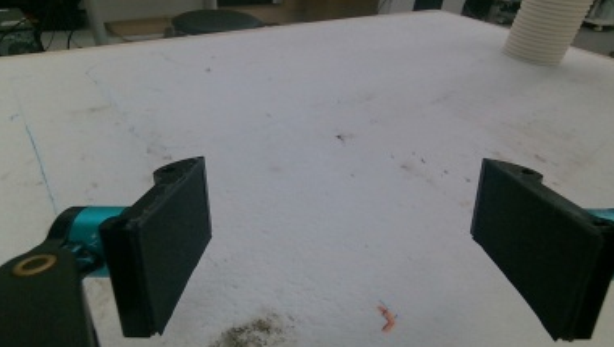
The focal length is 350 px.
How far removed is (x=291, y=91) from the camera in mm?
306

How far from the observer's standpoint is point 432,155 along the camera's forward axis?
0.242m

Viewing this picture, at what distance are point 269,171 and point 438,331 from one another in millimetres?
123

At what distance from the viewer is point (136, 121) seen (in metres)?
0.244

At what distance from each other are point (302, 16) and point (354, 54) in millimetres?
2401

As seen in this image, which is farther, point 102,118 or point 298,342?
point 102,118

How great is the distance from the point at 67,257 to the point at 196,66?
11.66 inches

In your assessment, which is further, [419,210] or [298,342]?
[419,210]

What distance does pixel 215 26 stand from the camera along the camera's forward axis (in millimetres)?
1140

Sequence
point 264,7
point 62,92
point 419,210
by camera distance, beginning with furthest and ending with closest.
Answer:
point 264,7, point 62,92, point 419,210

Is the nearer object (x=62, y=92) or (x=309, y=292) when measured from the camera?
(x=309, y=292)

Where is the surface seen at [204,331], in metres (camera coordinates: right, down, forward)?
(-0.038, 0.059, 0.130)

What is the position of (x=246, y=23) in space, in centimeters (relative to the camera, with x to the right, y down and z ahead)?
(-20.9, -51.8, 120.9)

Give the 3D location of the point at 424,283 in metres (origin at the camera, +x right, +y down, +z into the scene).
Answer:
(0.052, 0.049, 0.156)

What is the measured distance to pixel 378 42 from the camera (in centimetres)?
45.1

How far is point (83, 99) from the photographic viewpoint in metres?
0.262

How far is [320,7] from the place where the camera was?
2.414 m

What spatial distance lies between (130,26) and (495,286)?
1.919 metres

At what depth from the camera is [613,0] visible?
3679mm

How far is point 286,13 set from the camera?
8.476 ft

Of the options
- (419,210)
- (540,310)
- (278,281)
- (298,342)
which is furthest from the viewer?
(419,210)

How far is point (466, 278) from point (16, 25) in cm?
169.6

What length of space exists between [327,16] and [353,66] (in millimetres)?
2246
